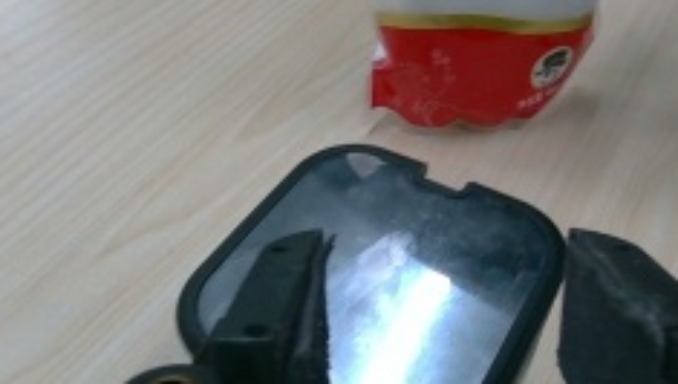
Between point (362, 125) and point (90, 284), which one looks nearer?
point (90, 284)

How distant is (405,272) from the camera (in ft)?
0.473

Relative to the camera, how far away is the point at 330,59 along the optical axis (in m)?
0.362

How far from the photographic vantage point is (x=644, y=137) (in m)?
0.305

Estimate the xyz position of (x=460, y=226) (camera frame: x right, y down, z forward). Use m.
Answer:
(0.030, 0.009, 0.152)

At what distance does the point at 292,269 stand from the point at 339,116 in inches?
9.39

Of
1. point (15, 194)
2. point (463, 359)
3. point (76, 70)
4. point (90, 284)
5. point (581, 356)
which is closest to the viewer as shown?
point (581, 356)

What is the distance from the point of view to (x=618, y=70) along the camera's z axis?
0.345 metres

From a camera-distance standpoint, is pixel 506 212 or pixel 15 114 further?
pixel 15 114

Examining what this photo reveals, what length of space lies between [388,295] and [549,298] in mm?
37

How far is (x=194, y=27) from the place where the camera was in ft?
1.282

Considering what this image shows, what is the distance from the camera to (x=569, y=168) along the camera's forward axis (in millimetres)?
291

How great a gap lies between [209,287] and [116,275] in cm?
13.0

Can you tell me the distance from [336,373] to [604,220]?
0.185 meters

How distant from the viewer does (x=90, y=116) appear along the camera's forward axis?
33.4 centimetres

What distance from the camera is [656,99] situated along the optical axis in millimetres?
326

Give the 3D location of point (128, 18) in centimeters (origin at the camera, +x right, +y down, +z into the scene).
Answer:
(-12.6, -10.4, 40.0)

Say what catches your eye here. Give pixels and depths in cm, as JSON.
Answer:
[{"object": "black-rimmed lid", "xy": [376, 307], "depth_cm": 13.8}]
